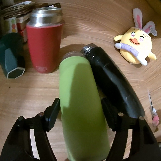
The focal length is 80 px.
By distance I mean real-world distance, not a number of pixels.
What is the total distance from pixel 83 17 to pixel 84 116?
0.33 metres

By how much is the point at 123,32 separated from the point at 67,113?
0.43 metres

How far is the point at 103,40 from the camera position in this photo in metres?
0.33

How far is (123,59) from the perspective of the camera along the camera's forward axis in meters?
0.30

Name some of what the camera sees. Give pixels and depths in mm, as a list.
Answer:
- desk [19, 96]: 113 mm

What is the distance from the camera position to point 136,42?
21.5 centimetres

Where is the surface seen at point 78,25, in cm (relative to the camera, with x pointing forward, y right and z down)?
(25.7, -1.0, -22.9)

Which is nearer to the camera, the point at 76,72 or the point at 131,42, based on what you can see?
the point at 76,72

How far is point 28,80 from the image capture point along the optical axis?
13.7 cm

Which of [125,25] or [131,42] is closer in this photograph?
[131,42]

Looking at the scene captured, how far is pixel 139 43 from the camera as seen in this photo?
0.21 meters

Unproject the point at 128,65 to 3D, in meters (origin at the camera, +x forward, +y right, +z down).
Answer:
(0.296, 0.220, -0.068)

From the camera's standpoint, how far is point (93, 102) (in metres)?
0.09

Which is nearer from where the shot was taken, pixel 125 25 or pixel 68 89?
pixel 68 89

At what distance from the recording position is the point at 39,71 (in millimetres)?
146

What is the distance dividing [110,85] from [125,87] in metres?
0.03

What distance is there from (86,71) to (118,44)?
26.7 cm

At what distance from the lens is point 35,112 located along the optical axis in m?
0.11
